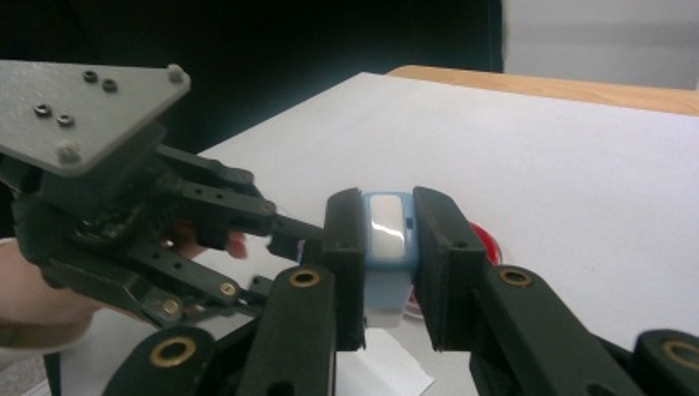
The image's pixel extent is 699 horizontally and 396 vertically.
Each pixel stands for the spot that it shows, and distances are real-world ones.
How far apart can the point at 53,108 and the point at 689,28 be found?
5.735ft

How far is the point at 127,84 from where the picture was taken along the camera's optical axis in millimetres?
135

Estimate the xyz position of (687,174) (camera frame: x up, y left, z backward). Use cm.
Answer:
(1.7, -24.2, -26.2)

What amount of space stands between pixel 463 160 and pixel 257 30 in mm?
711

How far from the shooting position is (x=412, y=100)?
492mm

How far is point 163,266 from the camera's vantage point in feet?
0.505

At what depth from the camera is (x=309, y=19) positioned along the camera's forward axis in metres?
0.940

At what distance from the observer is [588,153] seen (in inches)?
12.17

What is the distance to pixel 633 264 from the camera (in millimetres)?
214

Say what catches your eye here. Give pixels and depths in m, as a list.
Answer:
- pale blue case (386,242): 0.090 m

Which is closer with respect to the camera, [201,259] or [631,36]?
[201,259]

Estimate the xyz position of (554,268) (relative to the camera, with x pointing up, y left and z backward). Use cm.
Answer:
(-4.3, -12.6, -22.6)

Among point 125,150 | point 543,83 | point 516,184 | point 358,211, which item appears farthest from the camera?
point 543,83

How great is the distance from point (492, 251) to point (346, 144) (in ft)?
0.793

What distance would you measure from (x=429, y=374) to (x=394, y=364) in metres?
0.019

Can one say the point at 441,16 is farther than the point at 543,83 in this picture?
Yes

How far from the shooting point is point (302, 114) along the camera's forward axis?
543 millimetres

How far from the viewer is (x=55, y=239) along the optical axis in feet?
0.477
